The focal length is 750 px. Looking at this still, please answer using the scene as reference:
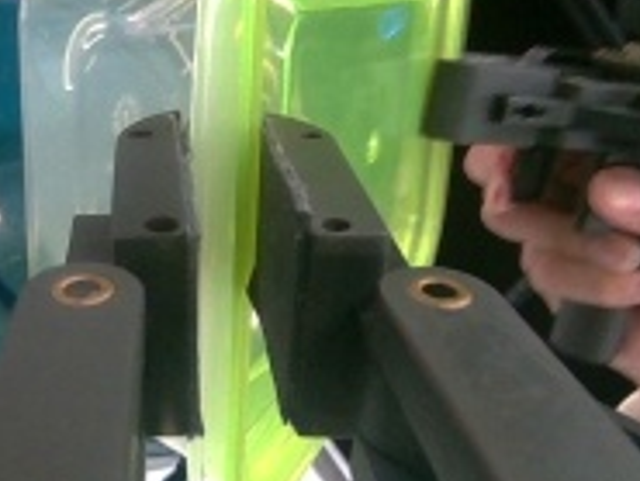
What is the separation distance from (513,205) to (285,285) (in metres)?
0.214

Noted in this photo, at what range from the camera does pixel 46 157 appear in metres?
0.154

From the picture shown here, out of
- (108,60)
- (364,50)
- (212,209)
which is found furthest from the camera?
(364,50)

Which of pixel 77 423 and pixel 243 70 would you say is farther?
pixel 243 70

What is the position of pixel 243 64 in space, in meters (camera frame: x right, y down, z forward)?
(-0.011, -0.025, 0.104)

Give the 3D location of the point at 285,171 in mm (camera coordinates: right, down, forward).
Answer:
(-5, -9, 97)

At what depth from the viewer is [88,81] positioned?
14.8 cm

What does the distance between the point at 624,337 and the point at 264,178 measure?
242 mm

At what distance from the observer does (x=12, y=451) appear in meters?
0.053

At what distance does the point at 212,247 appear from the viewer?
10.8cm

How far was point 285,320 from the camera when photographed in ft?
0.300

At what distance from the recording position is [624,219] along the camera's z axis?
0.836 ft

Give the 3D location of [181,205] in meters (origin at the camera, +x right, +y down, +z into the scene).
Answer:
(-0.016, -0.004, 0.087)

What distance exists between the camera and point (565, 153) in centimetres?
28.6

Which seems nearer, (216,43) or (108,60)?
(216,43)

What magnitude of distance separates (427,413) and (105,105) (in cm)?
10.3

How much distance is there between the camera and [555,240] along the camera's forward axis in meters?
0.288

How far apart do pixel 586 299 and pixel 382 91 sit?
4.86 inches

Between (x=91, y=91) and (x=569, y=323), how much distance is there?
0.218 meters

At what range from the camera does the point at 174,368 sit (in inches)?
3.34

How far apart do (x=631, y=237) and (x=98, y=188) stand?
192 millimetres

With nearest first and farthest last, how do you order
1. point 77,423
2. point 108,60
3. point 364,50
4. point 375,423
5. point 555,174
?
point 77,423 → point 375,423 → point 108,60 → point 364,50 → point 555,174

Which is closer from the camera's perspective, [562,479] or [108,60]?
[562,479]
